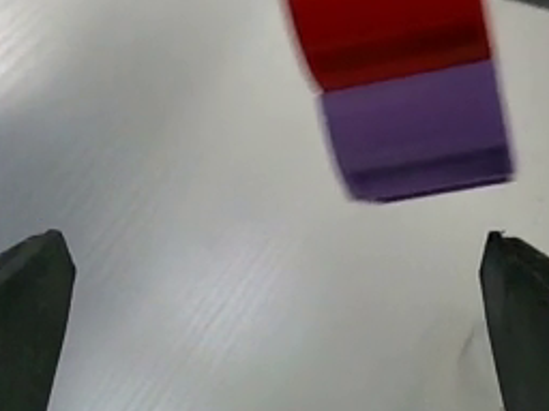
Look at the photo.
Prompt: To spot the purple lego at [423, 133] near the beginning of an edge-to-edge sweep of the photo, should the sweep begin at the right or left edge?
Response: right

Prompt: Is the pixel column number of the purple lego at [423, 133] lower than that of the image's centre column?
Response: no

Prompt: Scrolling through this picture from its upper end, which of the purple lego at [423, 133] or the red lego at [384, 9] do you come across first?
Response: the red lego

